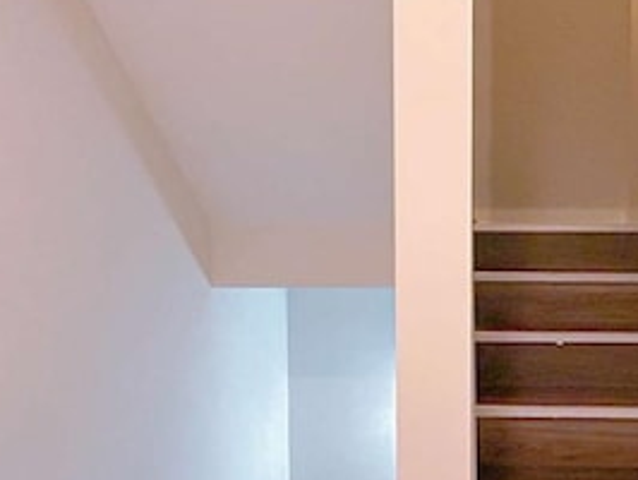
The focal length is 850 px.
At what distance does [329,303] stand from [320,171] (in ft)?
6.90

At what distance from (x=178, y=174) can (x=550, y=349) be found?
1361 millimetres

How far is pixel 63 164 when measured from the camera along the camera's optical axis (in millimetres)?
2238

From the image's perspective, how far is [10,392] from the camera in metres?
2.03

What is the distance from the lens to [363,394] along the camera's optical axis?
4930 millimetres

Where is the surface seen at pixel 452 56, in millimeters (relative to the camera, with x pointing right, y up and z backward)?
(200, 272, -1252)

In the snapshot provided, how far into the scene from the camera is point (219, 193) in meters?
3.07

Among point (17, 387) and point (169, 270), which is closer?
point (17, 387)

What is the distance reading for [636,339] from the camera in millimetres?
2354

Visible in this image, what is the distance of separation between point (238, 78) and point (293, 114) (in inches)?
7.6

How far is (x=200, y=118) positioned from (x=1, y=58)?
31.4 inches

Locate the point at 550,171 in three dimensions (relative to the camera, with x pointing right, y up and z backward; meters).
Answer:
(1.09, 0.32, -3.89)

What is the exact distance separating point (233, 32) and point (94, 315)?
86cm

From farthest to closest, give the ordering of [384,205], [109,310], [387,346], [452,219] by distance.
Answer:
1. [387,346]
2. [384,205]
3. [109,310]
4. [452,219]

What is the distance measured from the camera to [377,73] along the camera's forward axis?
97.2 inches

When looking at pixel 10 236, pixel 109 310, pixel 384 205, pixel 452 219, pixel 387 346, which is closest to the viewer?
pixel 452 219

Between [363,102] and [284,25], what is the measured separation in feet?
1.09

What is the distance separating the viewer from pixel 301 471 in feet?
16.6

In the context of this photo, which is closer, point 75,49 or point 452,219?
point 452,219

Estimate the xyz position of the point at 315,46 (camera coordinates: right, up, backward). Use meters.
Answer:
(0.00, 0.54, -2.43)

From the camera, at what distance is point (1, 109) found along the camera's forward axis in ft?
6.54

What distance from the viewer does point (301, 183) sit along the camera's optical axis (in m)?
2.94

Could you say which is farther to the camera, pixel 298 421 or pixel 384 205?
pixel 298 421
